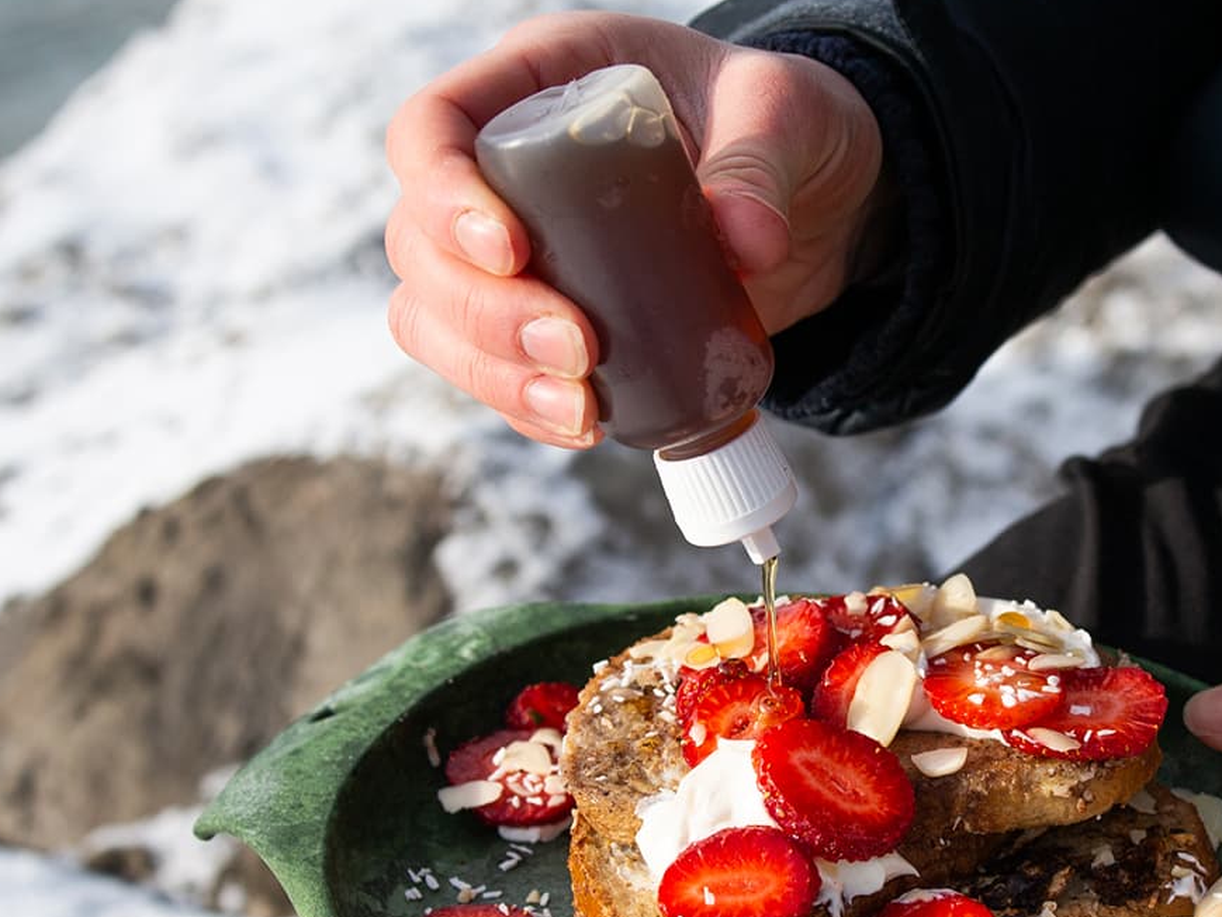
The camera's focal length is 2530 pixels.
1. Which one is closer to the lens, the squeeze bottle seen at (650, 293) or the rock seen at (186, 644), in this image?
the squeeze bottle
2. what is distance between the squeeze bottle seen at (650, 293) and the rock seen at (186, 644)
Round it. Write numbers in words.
thirty-nine centimetres
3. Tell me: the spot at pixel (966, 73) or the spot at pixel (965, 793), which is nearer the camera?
the spot at pixel (965, 793)
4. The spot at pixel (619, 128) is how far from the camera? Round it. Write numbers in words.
forty-two centimetres
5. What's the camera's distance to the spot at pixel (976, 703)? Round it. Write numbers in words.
forty-six centimetres
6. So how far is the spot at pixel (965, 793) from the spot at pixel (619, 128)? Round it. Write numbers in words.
thirteen centimetres
